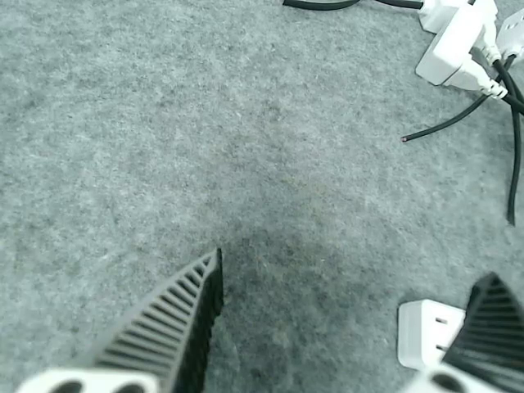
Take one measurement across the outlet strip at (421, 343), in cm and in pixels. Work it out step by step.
Actual span ~ 3.1 cm
Edges: (414, 368), (434, 301)
Apparent span = sqrt((434 - 414)**2 + (368 - 301)**2) = 70 px
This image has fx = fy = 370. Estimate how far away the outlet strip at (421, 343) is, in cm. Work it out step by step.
Distance from the camera = focal length * actual span / apparent span = 370 * 3.1 / 70 = 16.4 cm
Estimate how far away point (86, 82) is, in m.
0.188
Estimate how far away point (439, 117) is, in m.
0.255
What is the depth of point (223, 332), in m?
0.158
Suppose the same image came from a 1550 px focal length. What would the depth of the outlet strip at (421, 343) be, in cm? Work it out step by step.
Distance from the camera = focal length * actual span / apparent span = 1550 * 3.1 / 70 = 68.6 cm
